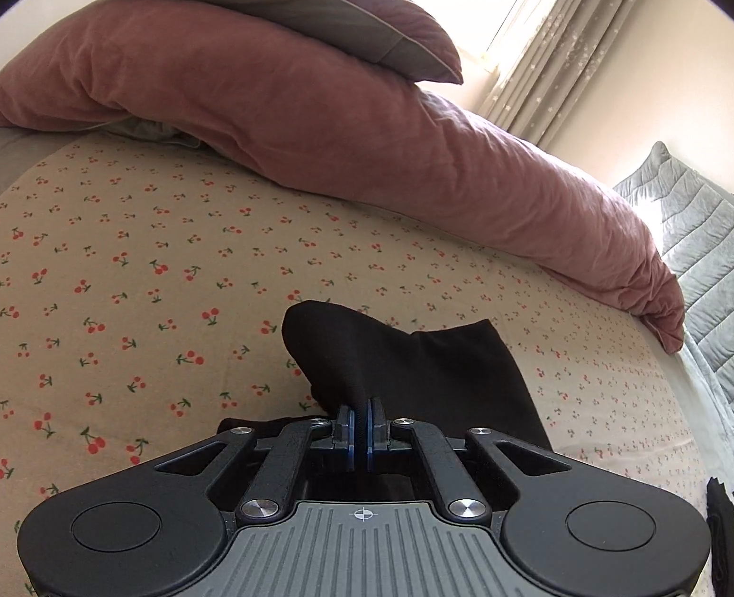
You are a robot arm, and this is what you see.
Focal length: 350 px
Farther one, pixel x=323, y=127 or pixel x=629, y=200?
pixel x=629, y=200
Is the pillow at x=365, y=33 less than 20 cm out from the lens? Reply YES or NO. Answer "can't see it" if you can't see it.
NO.
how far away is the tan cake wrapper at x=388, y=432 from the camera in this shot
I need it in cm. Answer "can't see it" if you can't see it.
can't see it
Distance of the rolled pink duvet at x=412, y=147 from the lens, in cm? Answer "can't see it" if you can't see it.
39.3
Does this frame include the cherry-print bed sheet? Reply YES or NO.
YES.
